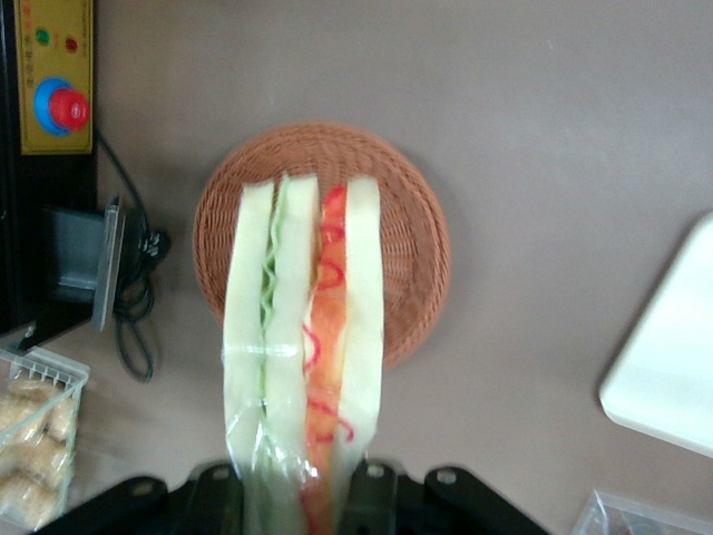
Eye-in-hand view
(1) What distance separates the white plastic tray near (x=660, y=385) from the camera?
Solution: Around 50.0 centimeters.
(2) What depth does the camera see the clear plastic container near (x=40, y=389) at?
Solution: Maybe 60.5 centimeters.
